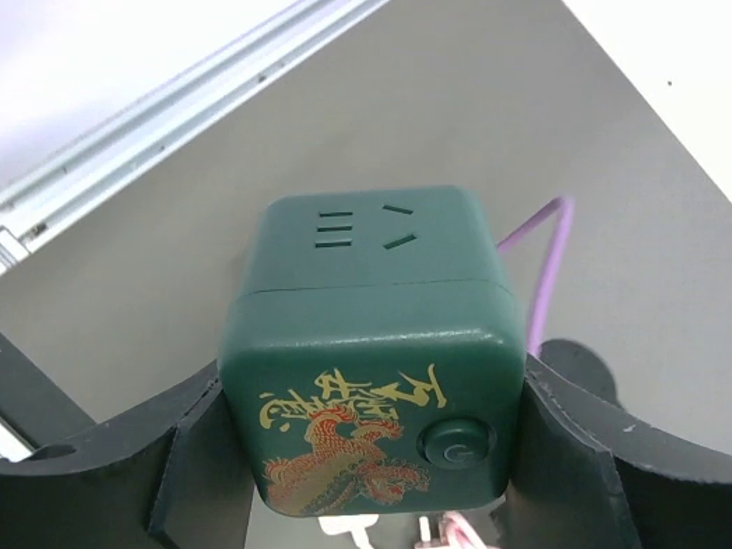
From the camera's point of view, which is nearer: the dark-green dragon-printed cube socket at x=369, y=362 or the surface at x=538, y=138? Tell me briefly. The dark-green dragon-printed cube socket at x=369, y=362 is in front.
From the camera's point of view, which is nearer: the surface at x=222, y=98 or the surface at x=165, y=530? Tell me briefly. The surface at x=165, y=530 is in front.
From the camera's point of view, which is nearer: the surface at x=416, y=7 or the surface at x=447, y=305? Tell me briefly. The surface at x=447, y=305 is in front.
